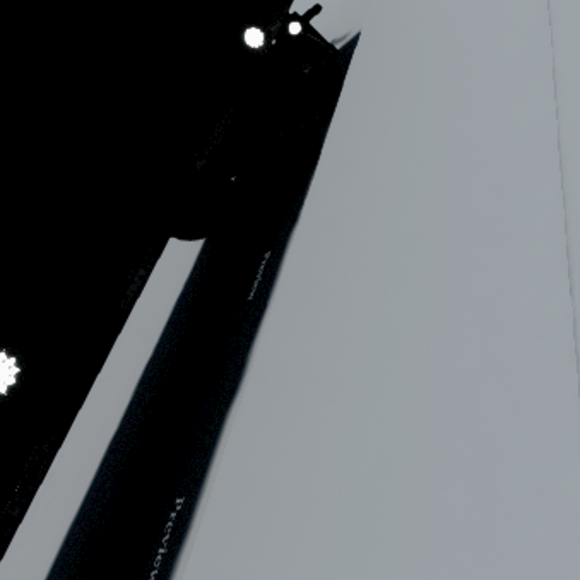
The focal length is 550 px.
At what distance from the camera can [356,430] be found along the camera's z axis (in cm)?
284

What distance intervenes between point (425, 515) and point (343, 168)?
3.03m

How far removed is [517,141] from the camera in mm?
2821

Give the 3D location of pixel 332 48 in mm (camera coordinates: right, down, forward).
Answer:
(618, -3477, 7454)

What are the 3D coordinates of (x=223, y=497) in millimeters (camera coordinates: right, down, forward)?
(-355, 1192, 3571)

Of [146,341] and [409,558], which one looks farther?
[146,341]

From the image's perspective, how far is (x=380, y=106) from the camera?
15.2 ft

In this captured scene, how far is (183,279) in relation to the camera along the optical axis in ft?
27.8

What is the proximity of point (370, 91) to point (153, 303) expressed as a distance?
5.40m

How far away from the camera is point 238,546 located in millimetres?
3202

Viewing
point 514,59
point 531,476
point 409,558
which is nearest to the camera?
point 531,476

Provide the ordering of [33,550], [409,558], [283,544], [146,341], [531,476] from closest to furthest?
1. [531,476]
2. [409,558]
3. [283,544]
4. [33,550]
5. [146,341]

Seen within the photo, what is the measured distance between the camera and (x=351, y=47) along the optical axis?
7.92 m

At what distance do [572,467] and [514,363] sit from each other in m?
0.49

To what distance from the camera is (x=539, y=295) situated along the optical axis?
87.9 inches

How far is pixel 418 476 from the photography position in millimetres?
2372

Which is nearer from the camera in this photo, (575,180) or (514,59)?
(575,180)

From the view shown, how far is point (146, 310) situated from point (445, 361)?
731 centimetres

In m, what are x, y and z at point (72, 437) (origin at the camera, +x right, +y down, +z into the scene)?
(-2.89, 1.93, 8.53)

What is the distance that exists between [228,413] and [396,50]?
3726mm

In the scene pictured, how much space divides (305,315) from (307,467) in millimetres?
1100

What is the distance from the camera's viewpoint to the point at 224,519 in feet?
11.3

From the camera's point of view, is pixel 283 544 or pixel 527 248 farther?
pixel 283 544
